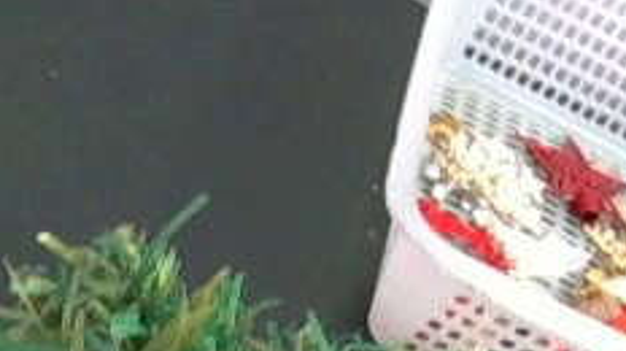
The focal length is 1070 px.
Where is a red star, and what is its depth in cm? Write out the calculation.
Position in the image: (581, 187)
Edge pixels: (526, 139), (619, 213)
Span in pixels = √((619 - 526)² + (213 - 139)²) = 119 px
Real span ≈ 7.6 cm
Depth = focal length × real span / span in pixels = 1070 × 7.6 / 119 = 68.3 cm
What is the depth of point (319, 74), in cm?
67.3
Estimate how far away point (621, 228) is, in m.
0.667
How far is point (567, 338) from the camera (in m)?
0.442
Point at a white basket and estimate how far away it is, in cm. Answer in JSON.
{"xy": [551, 41], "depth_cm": 70.3}
